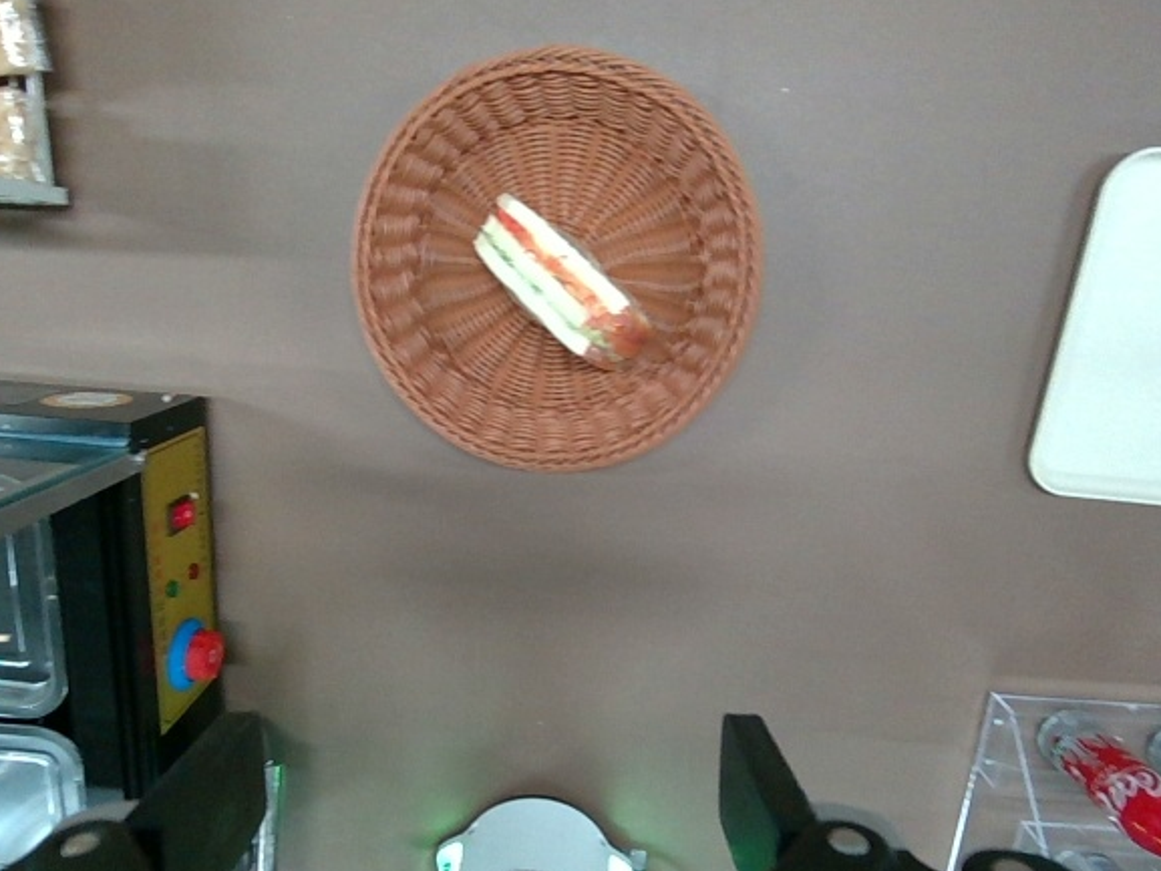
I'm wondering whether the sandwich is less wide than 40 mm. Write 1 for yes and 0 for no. 0
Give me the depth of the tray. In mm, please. That's 608 mm.
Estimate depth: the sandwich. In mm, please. It's about 514 mm away.
